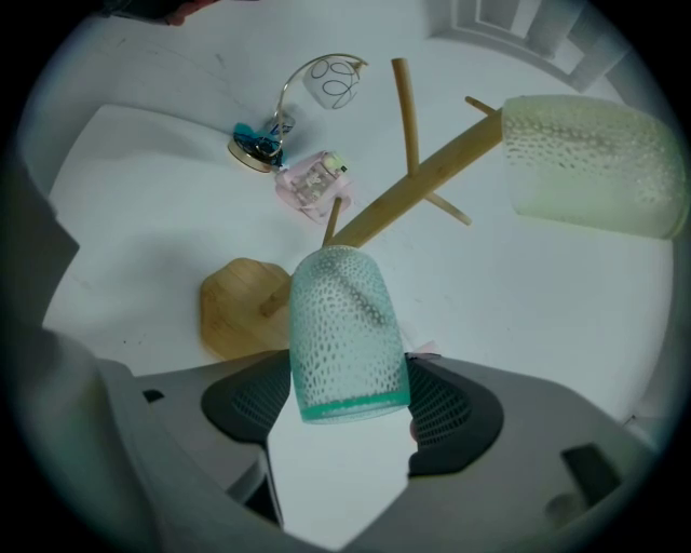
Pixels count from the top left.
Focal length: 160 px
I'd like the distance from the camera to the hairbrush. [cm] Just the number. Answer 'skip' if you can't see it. skip
